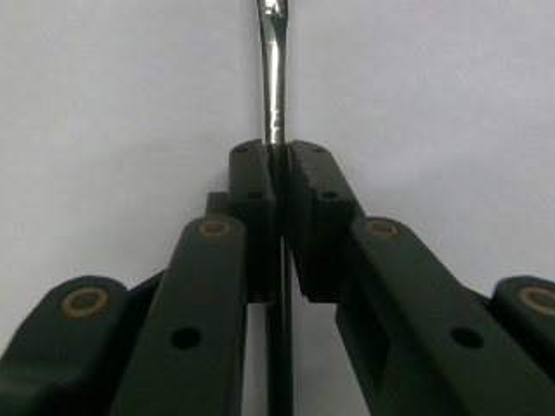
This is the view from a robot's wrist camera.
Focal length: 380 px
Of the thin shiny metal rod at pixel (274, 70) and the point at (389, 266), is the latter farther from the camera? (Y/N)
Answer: N
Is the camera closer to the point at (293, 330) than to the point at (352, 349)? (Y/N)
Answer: N
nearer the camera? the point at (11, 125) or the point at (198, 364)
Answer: Of the point at (11, 125) and the point at (198, 364), the lower depth value goes to the point at (198, 364).
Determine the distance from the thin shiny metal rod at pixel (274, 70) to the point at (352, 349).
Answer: Measured point to point, the thin shiny metal rod at pixel (274, 70) and the point at (352, 349) are 74 millimeters apart.
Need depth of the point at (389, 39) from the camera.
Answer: Relative to the camera, the point at (389, 39) sits at a depth of 106 millimeters.
